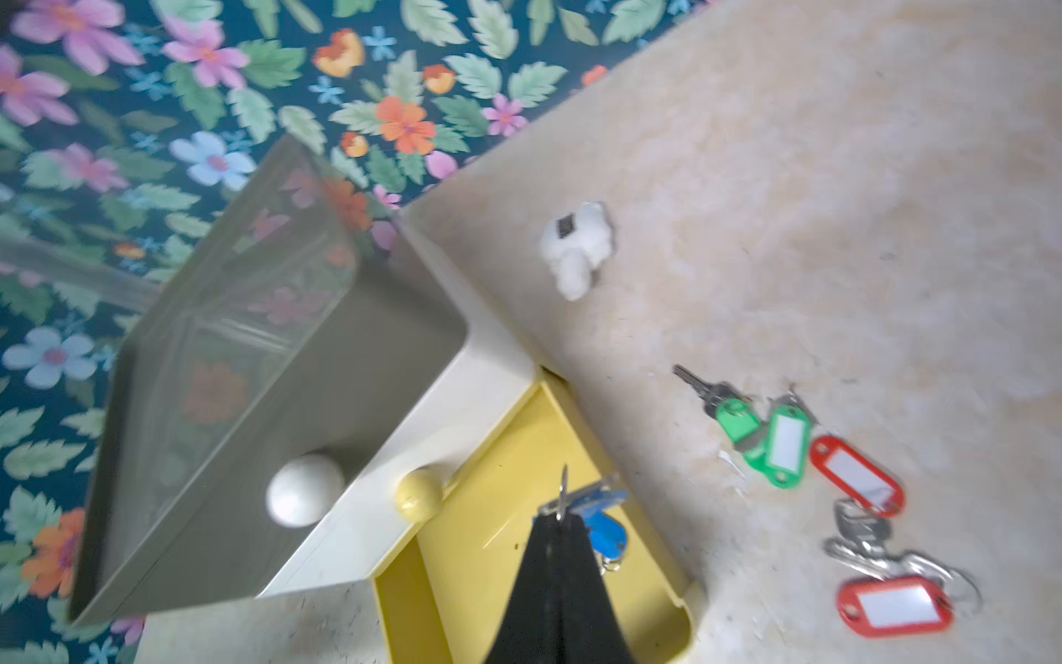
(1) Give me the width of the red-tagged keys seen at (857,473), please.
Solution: Measured across, the red-tagged keys seen at (857,473) comes to 2.3 centimeters.
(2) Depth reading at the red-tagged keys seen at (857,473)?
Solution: The distance between the camera and the red-tagged keys seen at (857,473) comes out to 21.7 centimeters.
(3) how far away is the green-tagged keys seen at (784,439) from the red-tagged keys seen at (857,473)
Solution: A straight line from the red-tagged keys seen at (857,473) to the green-tagged keys seen at (784,439) would be 3.9 centimeters long.
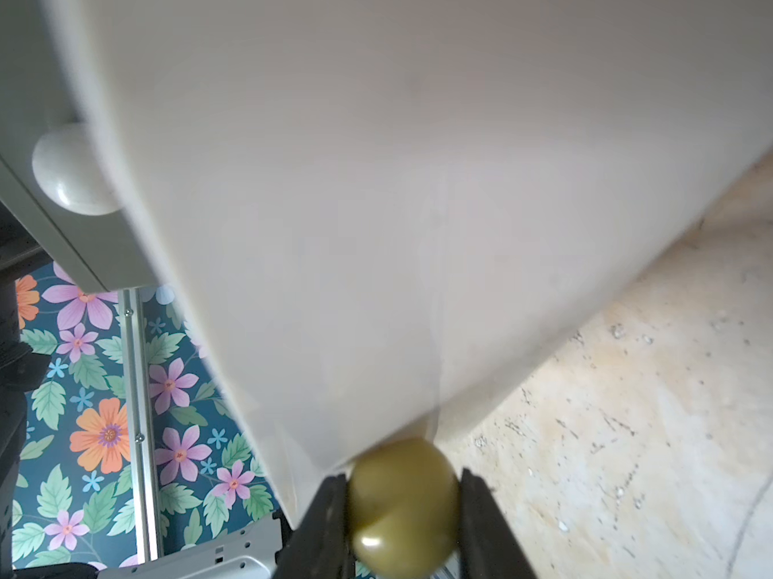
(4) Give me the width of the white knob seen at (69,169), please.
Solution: Measured across, the white knob seen at (69,169) comes to 2.2 centimeters.
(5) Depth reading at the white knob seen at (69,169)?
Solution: The distance between the camera and the white knob seen at (69,169) comes out to 12.7 centimeters.
